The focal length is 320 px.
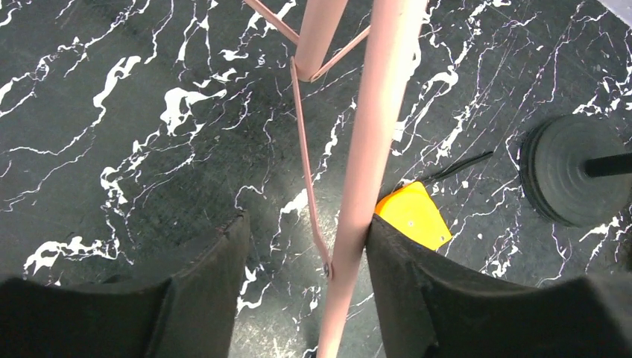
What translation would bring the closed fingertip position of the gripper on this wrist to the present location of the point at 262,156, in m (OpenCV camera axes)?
(-0.037, -0.039, 0.119)

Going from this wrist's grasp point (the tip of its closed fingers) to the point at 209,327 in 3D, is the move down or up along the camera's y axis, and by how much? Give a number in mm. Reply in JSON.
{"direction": "down", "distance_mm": 24}

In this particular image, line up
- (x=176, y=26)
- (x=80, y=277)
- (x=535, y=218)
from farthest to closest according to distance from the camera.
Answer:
(x=535, y=218) → (x=176, y=26) → (x=80, y=277)

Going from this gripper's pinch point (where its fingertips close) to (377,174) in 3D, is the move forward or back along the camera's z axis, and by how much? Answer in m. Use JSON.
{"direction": "back", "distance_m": 0.034}

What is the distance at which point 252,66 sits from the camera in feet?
0.901

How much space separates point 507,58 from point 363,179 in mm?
291

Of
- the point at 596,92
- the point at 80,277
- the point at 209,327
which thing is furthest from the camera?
the point at 596,92

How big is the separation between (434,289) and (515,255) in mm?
285

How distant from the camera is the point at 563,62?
12.77 inches

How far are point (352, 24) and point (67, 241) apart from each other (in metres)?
0.295

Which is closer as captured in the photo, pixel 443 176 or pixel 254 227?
pixel 254 227

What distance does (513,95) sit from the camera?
1.021 feet

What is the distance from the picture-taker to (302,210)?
270mm

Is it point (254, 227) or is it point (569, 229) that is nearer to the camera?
point (254, 227)

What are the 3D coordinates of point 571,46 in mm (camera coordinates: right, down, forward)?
(269, -139, 327)

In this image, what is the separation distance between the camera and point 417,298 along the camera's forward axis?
0.075m

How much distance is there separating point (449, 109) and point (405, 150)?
60 mm

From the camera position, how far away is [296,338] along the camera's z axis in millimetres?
259

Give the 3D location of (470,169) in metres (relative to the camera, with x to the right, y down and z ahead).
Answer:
(0.148, -0.011, 0.297)

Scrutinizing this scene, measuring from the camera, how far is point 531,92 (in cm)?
31.5

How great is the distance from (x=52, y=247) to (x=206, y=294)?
0.224 metres

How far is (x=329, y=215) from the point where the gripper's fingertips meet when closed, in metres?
0.125

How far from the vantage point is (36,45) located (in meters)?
0.250

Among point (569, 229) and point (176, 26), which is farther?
point (569, 229)

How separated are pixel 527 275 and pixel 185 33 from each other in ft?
1.221

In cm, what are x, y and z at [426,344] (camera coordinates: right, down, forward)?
(2.5, 3.5, 6.9)

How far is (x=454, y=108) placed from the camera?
30.0cm
